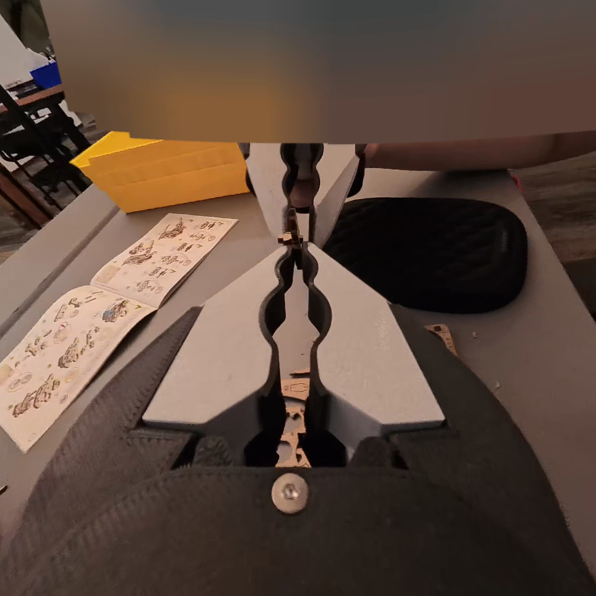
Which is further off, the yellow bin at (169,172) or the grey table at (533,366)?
The yellow bin is farther.

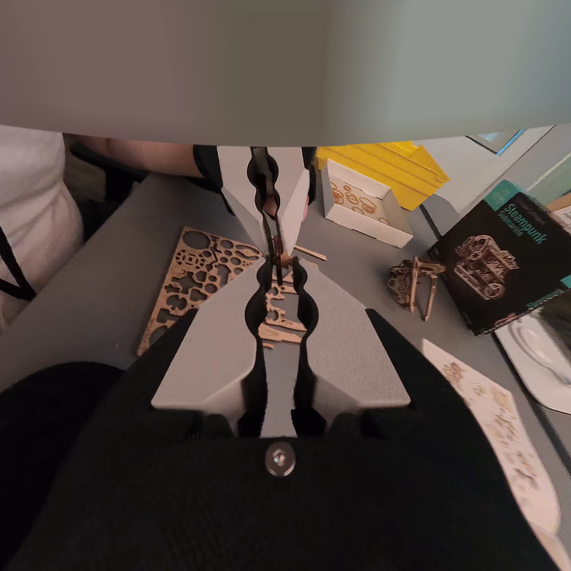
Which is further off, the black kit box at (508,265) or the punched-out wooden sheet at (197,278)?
The black kit box is farther.

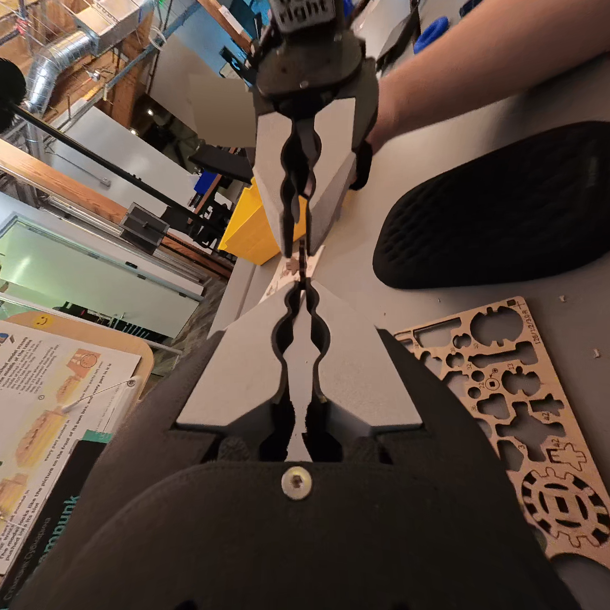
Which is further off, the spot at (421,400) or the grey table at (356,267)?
The grey table at (356,267) is farther.

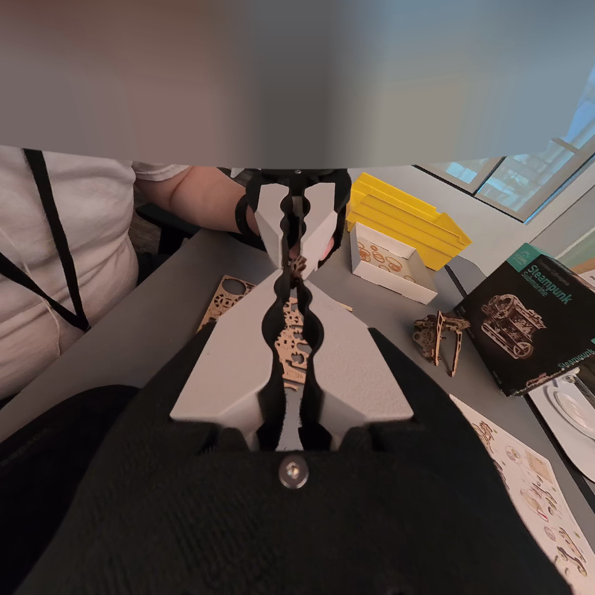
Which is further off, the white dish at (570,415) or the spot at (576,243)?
The spot at (576,243) is farther.

